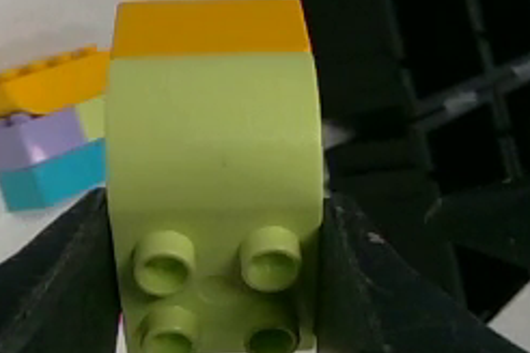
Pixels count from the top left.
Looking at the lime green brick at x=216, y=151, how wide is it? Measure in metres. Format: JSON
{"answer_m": 0.031}
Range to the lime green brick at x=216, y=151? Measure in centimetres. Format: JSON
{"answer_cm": 12.3}
